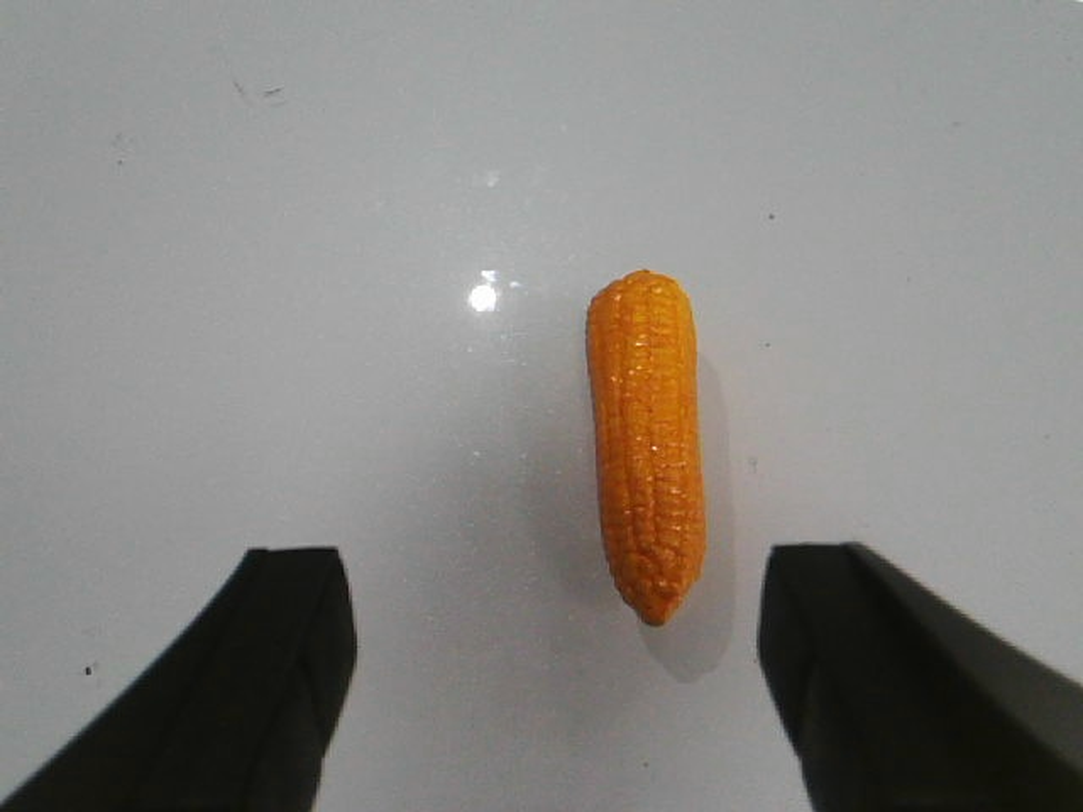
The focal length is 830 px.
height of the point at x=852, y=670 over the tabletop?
0.234 m

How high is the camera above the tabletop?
0.330 m

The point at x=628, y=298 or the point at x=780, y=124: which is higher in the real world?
the point at x=628, y=298

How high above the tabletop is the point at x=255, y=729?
0.250 m

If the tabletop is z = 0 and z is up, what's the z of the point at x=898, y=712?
0.238 m

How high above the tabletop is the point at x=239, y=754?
0.252 m

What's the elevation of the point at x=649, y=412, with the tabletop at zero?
0.045 m

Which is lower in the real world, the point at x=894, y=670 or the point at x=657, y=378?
the point at x=657, y=378

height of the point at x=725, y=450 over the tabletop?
0.000 m

